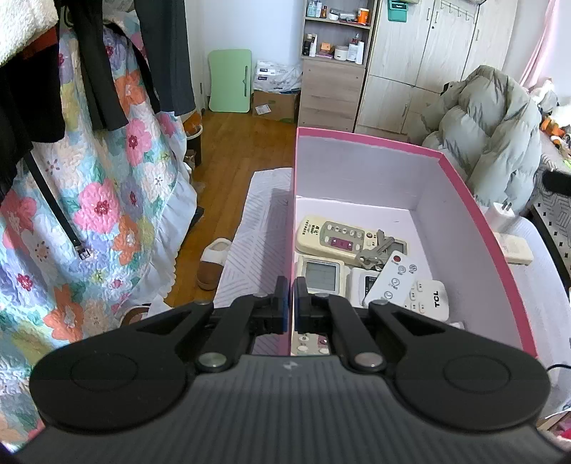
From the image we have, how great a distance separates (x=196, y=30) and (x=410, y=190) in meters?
2.154

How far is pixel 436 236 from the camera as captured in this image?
1.053ft

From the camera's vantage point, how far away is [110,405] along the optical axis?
1.44 inches

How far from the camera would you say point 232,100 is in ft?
7.218

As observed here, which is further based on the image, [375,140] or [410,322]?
[375,140]

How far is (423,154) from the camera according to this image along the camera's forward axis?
1.046 feet

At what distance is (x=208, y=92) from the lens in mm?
2191

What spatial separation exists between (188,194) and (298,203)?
2.868 feet

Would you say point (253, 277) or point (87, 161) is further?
point (87, 161)

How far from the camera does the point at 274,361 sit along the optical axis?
0.059 metres

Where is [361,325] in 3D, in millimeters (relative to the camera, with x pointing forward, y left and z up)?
(76, -23, -32)

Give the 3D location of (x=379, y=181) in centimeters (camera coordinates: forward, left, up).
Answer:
(35.6, -12.7, 5.5)

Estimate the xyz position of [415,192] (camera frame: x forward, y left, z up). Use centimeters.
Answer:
(36.4, -18.9, 4.2)

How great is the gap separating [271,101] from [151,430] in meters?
2.259

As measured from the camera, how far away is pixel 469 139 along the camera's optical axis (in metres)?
0.856

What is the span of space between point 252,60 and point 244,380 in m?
2.386

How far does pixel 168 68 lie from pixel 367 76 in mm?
1550

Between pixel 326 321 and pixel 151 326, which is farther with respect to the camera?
pixel 326 321

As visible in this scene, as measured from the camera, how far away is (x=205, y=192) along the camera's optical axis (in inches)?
58.49

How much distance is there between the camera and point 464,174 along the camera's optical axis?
912mm

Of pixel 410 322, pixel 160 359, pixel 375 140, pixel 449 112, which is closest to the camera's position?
pixel 160 359

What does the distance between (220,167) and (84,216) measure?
117.1 centimetres

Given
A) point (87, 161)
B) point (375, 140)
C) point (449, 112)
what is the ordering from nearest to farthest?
point (375, 140) → point (87, 161) → point (449, 112)
